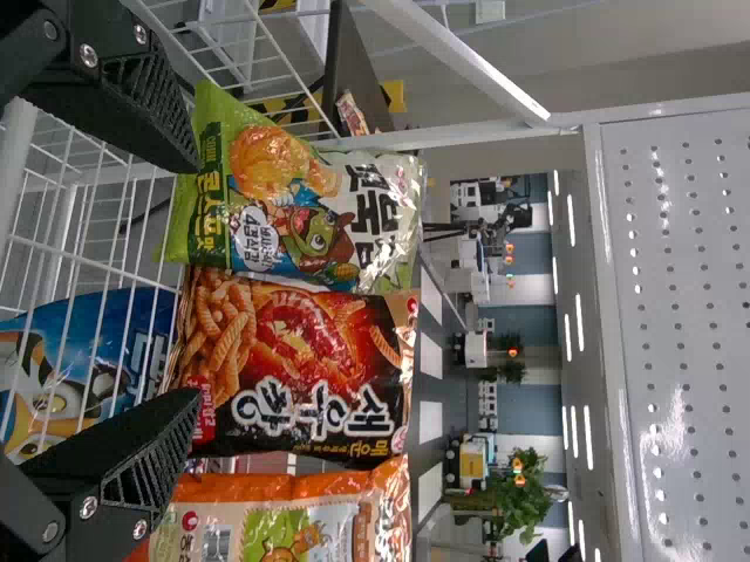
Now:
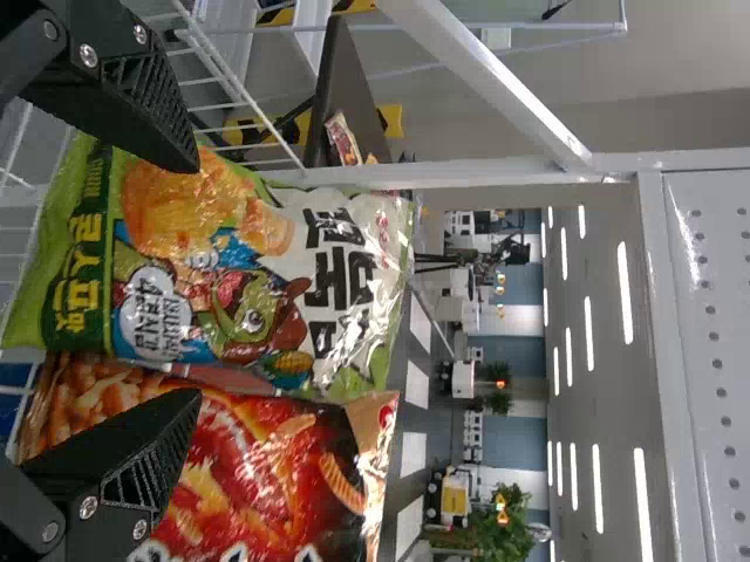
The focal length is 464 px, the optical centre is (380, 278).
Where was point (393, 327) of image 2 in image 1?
[412, 250]
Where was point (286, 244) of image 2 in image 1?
[336, 189]
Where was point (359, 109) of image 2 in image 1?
[364, 88]
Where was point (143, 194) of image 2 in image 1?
[243, 158]
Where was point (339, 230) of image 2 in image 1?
[371, 179]
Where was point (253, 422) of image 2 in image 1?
[325, 305]
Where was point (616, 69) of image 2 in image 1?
[607, 34]
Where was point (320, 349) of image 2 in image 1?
[363, 262]
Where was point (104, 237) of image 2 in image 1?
[222, 187]
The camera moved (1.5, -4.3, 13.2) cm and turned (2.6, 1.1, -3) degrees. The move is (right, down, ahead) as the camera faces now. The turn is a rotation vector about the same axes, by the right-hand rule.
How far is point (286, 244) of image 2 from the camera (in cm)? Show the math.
Same point in image 1: (336, 189)
Lens distortion: small
Corrected for the turn = (336, 189) rotated by (-2.6, -1.1, 3) degrees = (332, 208)
Shift in x = 332 − 286 = 46 px
Pixels from centre = 332 − 380 = -48 px
Depth = (focal length × move right − pixels from centre × move ahead) / shift = (464 × 1.5 − (-48) × 13.2) / 46 = (696 − (-633.6)) / 46 = 1329.6 / 46 = 28.9 cm
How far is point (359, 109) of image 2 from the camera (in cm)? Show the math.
Same point in image 1: (364, 88)
Lens distortion: small
Corrected for the turn = (364, 88) rotated by (-2.6, -1.1, 3) degrees = (365, 111)
Shift in x = 365 − 359 = 6 px, too small to triangulate
Depth by eye ≈ 142.5 cm
